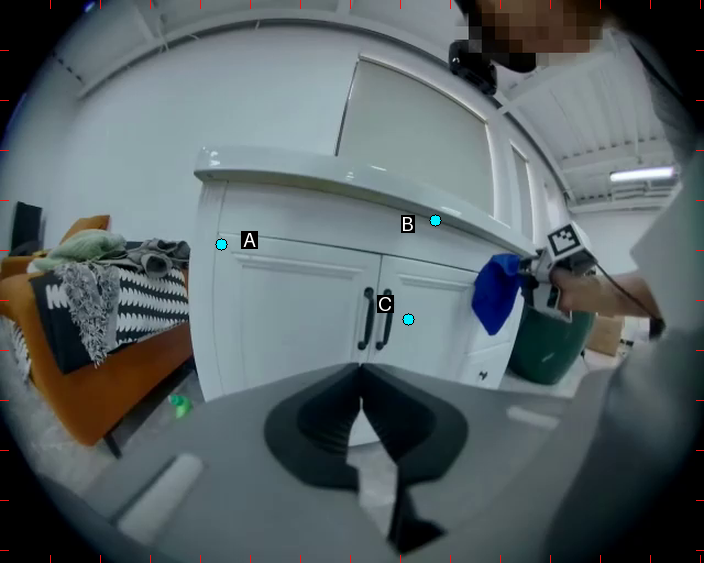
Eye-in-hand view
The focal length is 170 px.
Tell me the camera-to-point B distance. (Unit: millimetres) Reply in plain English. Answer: Somewhere near 327 mm.
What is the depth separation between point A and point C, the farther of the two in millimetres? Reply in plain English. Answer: Around 110 mm, I think.
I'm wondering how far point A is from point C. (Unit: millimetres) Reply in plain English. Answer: About 378 mm, straight-line.
